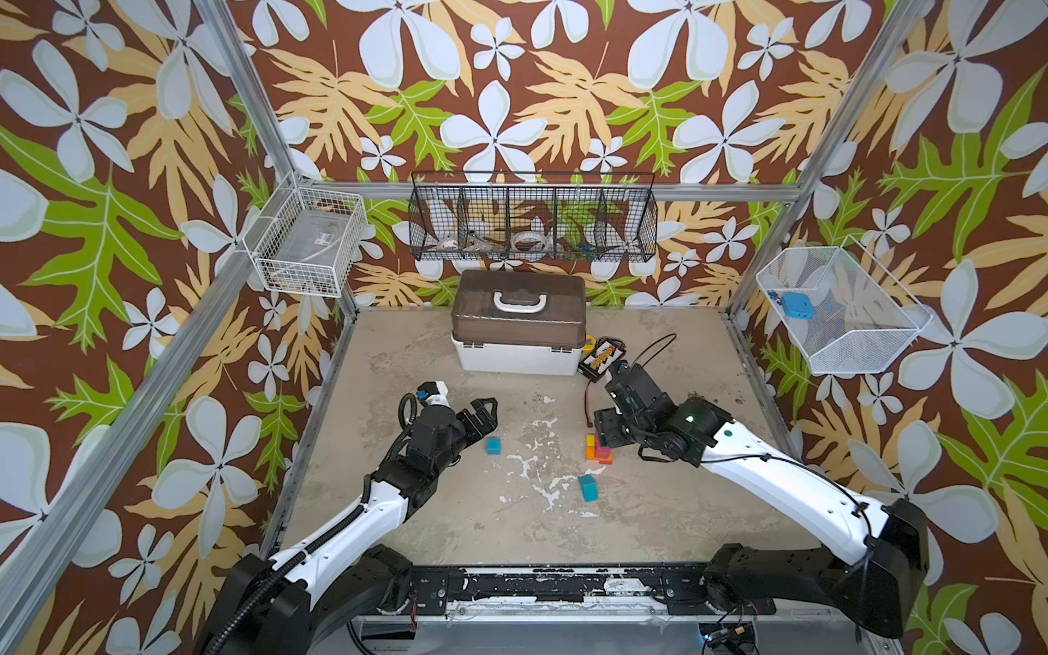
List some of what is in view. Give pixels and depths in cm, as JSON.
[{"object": "red black cable", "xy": [588, 383], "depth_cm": 105.0}, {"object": "black base rail", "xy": [636, 590], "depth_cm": 76.5}, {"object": "black wire basket", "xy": [462, 215], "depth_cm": 98.0}, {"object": "white box with brown lid", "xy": [502, 321], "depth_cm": 90.8}, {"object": "blue device in basket", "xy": [796, 305], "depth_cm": 87.4}, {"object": "teal rectangular block", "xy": [589, 487], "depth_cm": 87.7}]
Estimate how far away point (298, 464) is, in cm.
97.0
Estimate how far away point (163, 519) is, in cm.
60.7
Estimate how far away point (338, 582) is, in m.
0.56
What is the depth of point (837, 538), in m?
0.43
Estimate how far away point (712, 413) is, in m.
0.54
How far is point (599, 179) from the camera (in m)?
0.94
